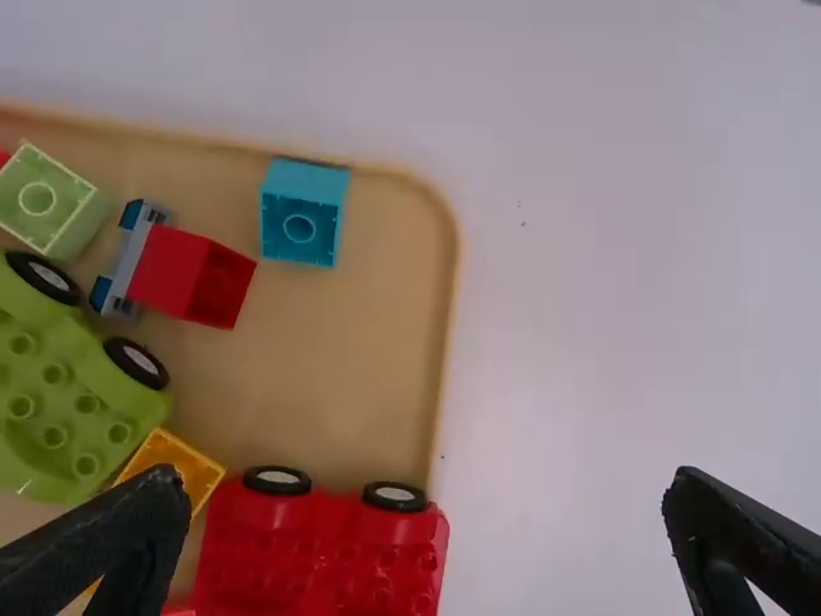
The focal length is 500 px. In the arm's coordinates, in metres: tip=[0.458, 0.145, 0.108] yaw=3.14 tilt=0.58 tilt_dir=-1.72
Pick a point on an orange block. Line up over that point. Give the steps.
Orange block: at (187, 463)
Going straight down, the gripper lands at: (394, 425)
Gap right in the picture: about -0.083 m
Gap up in the picture: about -0.012 m
Picture right, in the arm's axes = (cos(yaw), sin(yaw)) = (cos(3.14), sin(3.14)) = (-1.000, 0.002)
Picture up, in the arm's axes = (-sin(yaw), cos(yaw)) = (-0.002, -1.000)
Move = gap right * picture right + gap up * picture up = -0.083 * (-1.000, 0.002) + (-0.012) * (-0.002, -1.000) = (0.083, 0.012) m
Target = tip + move = (0.458, 0.145) + (0.083, 0.012) = (0.541, 0.157) m
Distance to move = sqrt(0.083^2 + 0.012^2) = 0.084 m
Already lined up (within 0.02 m)? 0.084 >= 0.02, so no
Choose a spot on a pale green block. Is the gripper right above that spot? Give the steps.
Pale green block: at (50, 198)
Going straight down, the gripper lands at: (394, 425)
Gap right in the picture: about -0.135 m
Gap up in the picture: about 0.091 m
Picture right, in the arm's axes = (cos(yaw), sin(yaw)) = (cos(3.14), sin(3.14)) = (-1.000, 0.002)
Picture up, in the arm's axes = (-sin(yaw), cos(yaw)) = (-0.002, -1.000)
Move = gap right * picture right + gap up * picture up = -0.135 * (-1.000, 0.002) + 0.091 * (-0.002, -1.000) = (0.135, -0.091) m
Target = tip + move = (0.458, 0.145) + (0.135, -0.091) = (0.593, 0.054) m
Distance to move = sqrt(0.135^2 + (-0.091)^2) = 0.163 m
Lined up (within 0.02 m)? 0.163 >= 0.02, so no
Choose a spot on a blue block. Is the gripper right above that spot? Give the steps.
Blue block: at (302, 212)
Going straight down, the gripper lands at: (394, 425)
Gap right in the picture: about -0.039 m
Gap up in the picture: about 0.088 m
Picture right, in the arm's axes = (cos(yaw), sin(yaw)) = (cos(3.14), sin(3.14)) = (-1.000, 0.002)
Picture up, in the arm's axes = (-sin(yaw), cos(yaw)) = (-0.002, -1.000)
Move = gap right * picture right + gap up * picture up = -0.039 * (-1.000, 0.002) + 0.088 * (-0.002, -1.000) = (0.039, -0.088) m
Target = tip + move = (0.458, 0.145) + (0.039, -0.088) = (0.497, 0.057) m
Distance to move = sqrt(0.039^2 + (-0.088)^2) = 0.096 m
Lined up (within 0.02 m)? 0.096 >= 0.02, so no
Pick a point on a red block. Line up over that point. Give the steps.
Red block: at (198, 277)
Going straight down, the gripper lands at: (394, 425)
Gap right in the picture: about -0.077 m
Gap up in the picture: about 0.060 m
Picture right, in the arm's axes = (cos(yaw), sin(yaw)) = (cos(3.14), sin(3.14)) = (-1.000, 0.002)
Picture up, in the arm's axes = (-sin(yaw), cos(yaw)) = (-0.002, -1.000)
Move = gap right * picture right + gap up * picture up = -0.077 * (-1.000, 0.002) + 0.060 * (-0.002, -1.000) = (0.077, -0.060) m
Target = tip + move = (0.458, 0.145) + (0.077, -0.060) = (0.535, 0.085) m
Distance to move = sqrt(0.077^2 + (-0.060)^2) = 0.098 m
Already lined up (within 0.02 m)? 0.098 >= 0.02, so no
